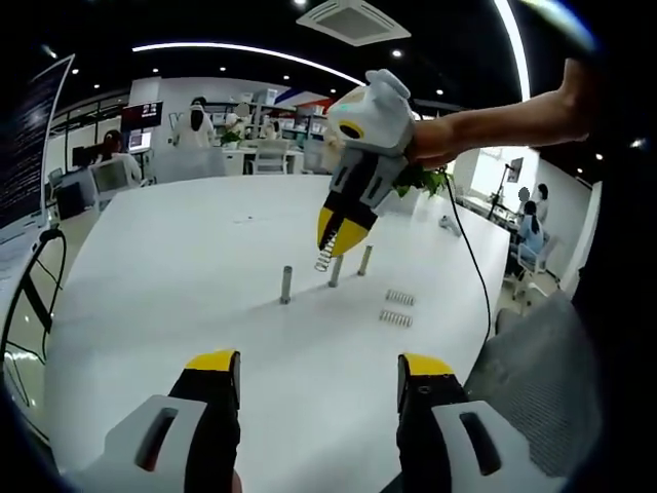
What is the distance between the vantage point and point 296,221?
0.595 m

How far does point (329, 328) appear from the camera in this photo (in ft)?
0.927

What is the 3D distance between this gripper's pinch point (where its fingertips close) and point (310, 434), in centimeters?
11.8

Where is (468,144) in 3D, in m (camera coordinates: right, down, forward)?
(0.182, -0.138, 0.199)

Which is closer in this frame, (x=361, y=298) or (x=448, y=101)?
(x=361, y=298)

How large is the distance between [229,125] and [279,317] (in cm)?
534.6

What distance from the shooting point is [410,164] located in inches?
8.05

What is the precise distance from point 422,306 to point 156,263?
1.631ft

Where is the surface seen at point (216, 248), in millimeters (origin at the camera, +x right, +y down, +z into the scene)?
(-217, -15, 406)

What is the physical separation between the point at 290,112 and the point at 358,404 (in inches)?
238.80

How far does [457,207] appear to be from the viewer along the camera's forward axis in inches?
58.96

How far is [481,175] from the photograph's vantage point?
3.890m

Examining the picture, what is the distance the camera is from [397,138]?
175mm

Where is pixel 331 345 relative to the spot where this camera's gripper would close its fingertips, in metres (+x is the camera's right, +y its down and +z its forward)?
(0.007, 0.055, 0.141)

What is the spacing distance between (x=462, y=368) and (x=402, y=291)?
0.186m

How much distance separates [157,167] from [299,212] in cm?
88.2

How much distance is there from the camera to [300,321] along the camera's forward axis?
285 mm

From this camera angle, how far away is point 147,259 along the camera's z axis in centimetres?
32.4

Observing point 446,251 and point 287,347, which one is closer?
point 287,347

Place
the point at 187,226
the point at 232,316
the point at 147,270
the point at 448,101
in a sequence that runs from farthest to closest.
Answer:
the point at 448,101, the point at 187,226, the point at 147,270, the point at 232,316

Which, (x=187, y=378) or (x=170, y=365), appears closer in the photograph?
(x=187, y=378)

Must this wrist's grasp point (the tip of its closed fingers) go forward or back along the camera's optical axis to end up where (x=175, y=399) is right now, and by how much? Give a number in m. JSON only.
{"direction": "back", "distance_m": 0.069}

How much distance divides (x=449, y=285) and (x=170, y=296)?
545 millimetres

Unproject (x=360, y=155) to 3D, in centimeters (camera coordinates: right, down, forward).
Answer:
(4.4, -11.4, 22.8)

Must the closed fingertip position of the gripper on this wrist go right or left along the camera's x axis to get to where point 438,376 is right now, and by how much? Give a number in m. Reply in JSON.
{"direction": "right", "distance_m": 0.049}

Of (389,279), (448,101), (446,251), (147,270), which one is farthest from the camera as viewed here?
(448,101)

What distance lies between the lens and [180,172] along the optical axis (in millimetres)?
947
